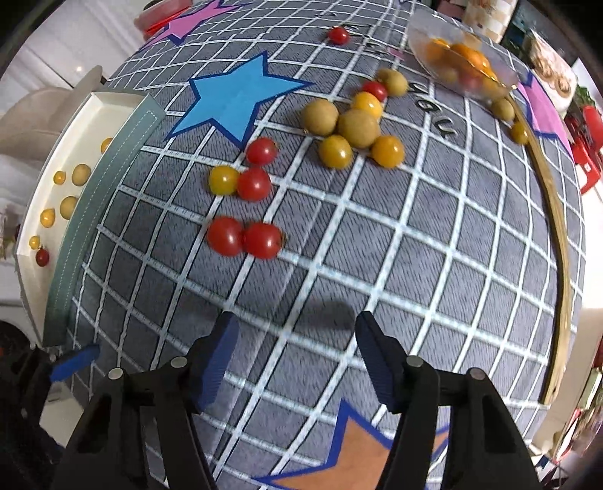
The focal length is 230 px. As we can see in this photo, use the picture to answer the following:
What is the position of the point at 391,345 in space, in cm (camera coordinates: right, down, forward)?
(3.9, 3.6, 8.4)

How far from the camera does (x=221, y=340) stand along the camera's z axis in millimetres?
91

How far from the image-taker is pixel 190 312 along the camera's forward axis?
0.455 ft

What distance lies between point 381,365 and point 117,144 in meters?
0.242

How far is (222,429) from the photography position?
12.4 cm

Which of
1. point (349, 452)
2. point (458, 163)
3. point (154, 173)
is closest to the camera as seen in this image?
point (349, 452)

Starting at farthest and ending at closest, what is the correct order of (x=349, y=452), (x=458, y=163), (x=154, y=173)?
(x=154, y=173), (x=458, y=163), (x=349, y=452)

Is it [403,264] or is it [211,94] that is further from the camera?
[211,94]

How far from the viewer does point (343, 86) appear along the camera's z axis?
152 millimetres

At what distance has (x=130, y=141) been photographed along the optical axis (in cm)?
15.1

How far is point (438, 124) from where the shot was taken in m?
0.139

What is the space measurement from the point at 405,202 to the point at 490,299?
94 mm

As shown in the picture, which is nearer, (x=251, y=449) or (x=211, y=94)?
(x=251, y=449)

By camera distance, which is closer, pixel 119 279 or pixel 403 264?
pixel 403 264

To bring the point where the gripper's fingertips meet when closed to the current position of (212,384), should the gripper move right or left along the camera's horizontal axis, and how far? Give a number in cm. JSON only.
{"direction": "left", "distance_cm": 3.3}

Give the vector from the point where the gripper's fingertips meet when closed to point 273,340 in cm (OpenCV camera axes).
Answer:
(-1.5, 1.3, 0.1)

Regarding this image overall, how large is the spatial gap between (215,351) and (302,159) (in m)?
0.125

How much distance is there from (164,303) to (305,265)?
102 millimetres

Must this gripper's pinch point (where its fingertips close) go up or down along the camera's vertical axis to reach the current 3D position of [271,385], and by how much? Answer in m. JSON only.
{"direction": "down", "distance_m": 0.043}

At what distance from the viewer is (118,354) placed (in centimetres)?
14.1

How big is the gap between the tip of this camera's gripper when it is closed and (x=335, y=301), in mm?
24

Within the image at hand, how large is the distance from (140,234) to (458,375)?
215 mm

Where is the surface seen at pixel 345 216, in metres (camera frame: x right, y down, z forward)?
(0.029, -0.024, 0.136)

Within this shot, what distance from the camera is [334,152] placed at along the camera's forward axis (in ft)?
0.416

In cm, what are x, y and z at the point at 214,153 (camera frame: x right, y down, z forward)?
(-6.1, -7.6, 15.4)

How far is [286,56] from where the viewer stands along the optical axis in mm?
166

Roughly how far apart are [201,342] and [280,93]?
18.6 centimetres
